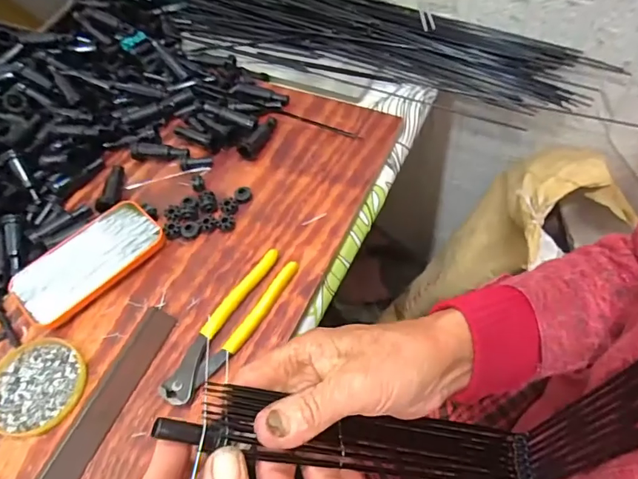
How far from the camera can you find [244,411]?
0.828 feet

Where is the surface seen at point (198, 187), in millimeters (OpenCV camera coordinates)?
(-136, -60, 535)

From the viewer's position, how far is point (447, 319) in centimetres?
27.8

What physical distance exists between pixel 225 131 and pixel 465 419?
1.382 ft

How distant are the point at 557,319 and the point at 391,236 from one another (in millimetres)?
923

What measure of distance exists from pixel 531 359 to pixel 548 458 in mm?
65

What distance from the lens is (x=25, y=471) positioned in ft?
1.308

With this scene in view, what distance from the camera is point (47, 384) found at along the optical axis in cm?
43.3

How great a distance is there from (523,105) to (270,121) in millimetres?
345

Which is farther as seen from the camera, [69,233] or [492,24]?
[492,24]

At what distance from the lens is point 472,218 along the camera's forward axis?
824 millimetres

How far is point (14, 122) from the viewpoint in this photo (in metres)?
0.582

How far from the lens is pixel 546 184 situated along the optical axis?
618 mm

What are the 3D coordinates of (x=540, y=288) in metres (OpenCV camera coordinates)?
(0.150, 0.033, 0.303)

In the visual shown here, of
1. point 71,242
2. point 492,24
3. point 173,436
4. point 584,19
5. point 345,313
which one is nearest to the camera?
point 173,436

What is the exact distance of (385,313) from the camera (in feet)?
3.872

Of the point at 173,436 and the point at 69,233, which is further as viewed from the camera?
the point at 69,233

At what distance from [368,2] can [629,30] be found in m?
0.364

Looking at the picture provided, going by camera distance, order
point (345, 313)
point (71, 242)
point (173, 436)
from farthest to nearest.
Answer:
point (345, 313)
point (71, 242)
point (173, 436)

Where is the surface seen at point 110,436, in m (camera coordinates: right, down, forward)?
(-0.177, 0.168, 0.406)

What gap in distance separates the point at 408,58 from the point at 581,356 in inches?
18.58

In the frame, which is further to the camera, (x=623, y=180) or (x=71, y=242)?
(x=623, y=180)

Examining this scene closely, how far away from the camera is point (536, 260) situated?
1.847 ft
